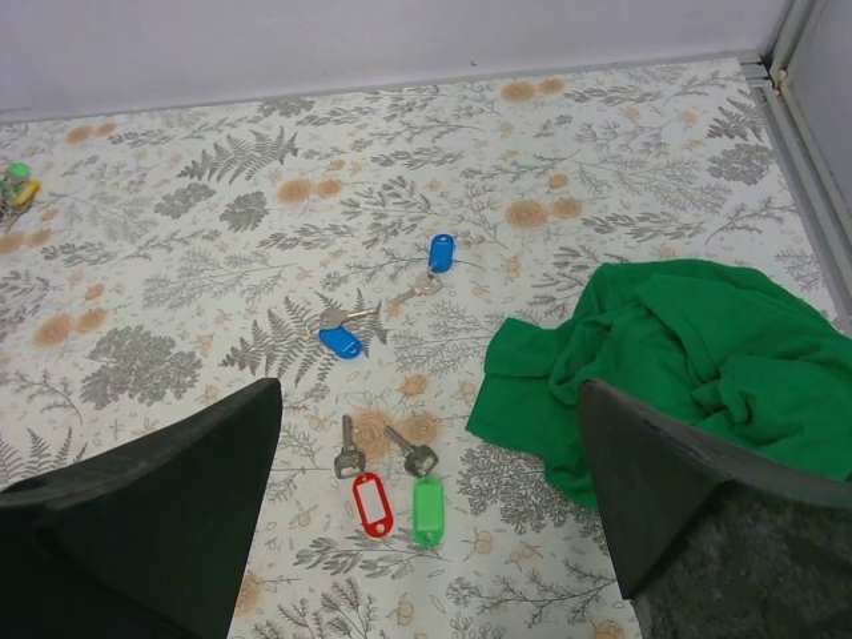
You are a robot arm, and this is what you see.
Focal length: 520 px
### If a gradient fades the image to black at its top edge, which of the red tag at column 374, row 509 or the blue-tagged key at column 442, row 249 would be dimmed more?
The blue-tagged key

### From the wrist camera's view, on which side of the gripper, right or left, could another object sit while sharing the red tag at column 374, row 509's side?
Left

